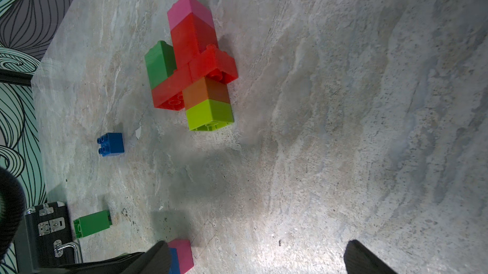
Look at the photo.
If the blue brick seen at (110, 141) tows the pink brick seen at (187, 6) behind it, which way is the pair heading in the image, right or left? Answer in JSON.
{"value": "left"}
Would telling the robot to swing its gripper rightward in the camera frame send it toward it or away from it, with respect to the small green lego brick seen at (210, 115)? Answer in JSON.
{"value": "away from it"}
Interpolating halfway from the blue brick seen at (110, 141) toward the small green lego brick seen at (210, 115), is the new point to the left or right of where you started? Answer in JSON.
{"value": "right"}
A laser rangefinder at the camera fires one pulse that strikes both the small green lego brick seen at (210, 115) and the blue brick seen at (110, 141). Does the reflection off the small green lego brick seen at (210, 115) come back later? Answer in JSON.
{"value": "no"}
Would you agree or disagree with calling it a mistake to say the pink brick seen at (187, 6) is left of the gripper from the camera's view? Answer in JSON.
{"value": "disagree"}
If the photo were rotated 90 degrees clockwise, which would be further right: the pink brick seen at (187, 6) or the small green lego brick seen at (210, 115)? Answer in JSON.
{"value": "the pink brick"}
